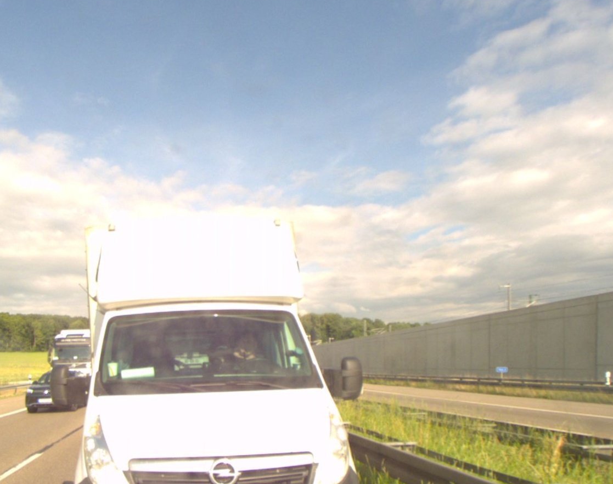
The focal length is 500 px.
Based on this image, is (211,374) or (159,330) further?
(211,374)

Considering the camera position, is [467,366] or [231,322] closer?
[231,322]

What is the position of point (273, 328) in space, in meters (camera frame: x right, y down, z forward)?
(-0.31, 0.75, 4.49)

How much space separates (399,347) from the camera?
5836cm

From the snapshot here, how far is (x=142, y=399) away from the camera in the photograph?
319 centimetres

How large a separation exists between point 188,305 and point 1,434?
11.0m

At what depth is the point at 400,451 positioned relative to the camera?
18.0ft

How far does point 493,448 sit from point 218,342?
13.0 ft

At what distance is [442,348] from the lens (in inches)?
1968

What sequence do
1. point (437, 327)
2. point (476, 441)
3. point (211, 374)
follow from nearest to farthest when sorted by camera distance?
1. point (211, 374)
2. point (476, 441)
3. point (437, 327)

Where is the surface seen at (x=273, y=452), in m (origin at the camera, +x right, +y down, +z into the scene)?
(-0.20, 1.31, 3.02)

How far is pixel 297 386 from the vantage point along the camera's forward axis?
157 inches

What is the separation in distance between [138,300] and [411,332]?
2141 inches

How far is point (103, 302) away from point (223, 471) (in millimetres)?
2005

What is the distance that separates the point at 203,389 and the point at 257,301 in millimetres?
1064

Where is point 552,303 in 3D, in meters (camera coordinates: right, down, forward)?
(15.50, 4.43, 37.68)

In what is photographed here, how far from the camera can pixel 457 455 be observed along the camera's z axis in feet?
22.2

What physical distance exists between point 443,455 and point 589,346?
3181cm

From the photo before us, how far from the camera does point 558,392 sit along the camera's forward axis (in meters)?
27.2

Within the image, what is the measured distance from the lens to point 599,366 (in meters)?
33.3

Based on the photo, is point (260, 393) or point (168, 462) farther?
point (260, 393)

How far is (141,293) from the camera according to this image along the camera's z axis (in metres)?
4.12

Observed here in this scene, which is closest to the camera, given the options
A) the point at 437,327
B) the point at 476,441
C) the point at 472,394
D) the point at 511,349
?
the point at 476,441
